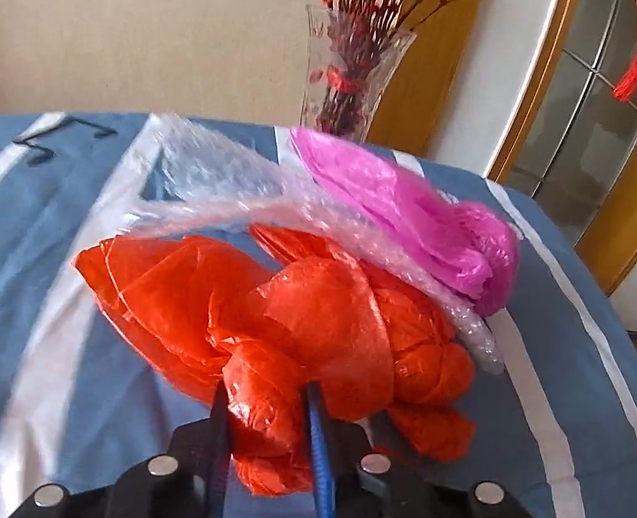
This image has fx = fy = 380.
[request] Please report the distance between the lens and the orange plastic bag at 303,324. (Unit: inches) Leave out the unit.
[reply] 4.9
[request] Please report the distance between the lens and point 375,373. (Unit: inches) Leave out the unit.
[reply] 5.0
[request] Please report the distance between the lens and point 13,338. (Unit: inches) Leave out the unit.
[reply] 5.1
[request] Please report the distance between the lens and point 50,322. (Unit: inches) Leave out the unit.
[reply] 5.7
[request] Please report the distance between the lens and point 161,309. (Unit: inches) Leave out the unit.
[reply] 4.4
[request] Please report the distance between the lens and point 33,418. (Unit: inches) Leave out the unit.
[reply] 4.3
